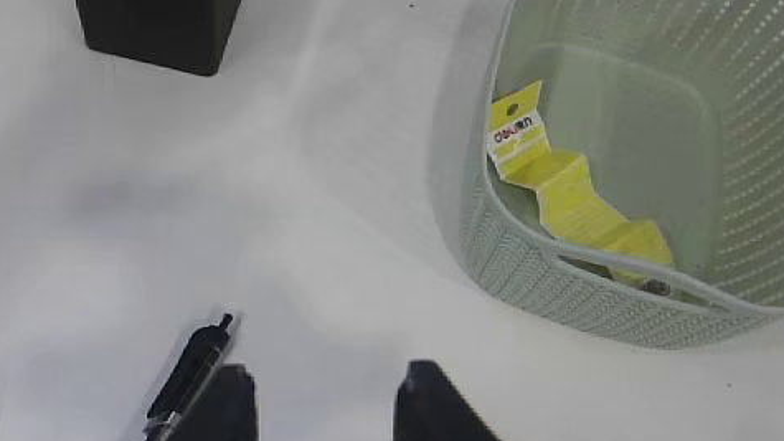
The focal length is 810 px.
What about the basket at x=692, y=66, within 30 centimetres of the jaw tips? -> No.
